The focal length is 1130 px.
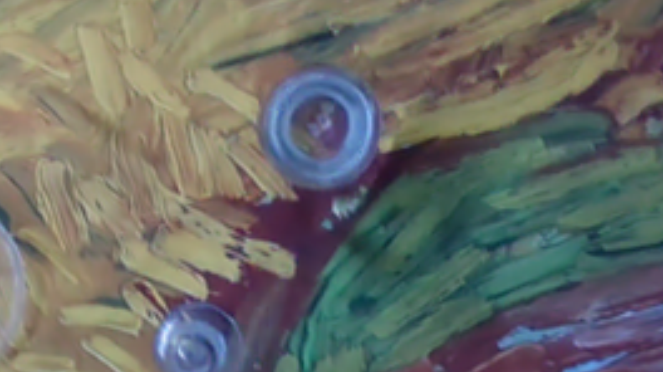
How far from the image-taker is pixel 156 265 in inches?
18.55

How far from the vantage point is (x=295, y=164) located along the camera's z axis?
393mm

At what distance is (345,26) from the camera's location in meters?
0.466

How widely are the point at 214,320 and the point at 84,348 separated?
0.058m

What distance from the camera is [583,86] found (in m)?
0.468

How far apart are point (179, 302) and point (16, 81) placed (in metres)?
0.116

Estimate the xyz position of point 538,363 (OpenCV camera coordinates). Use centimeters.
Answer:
(8.3, 7.2, 47.4)

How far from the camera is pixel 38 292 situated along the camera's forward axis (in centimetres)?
47.2

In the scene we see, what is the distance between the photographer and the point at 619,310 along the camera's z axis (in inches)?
18.62

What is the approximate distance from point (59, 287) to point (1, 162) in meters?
0.059

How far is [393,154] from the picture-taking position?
0.470m

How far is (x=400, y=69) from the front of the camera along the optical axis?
46.7cm

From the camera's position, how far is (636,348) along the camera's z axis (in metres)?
0.473

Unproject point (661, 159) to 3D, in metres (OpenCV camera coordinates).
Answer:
(0.129, -0.010, 0.470)

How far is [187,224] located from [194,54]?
0.071 m

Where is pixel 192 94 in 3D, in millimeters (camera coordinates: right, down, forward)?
(-57, -38, 467)

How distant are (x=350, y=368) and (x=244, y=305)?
51mm

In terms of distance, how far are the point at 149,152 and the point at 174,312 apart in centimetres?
6.9
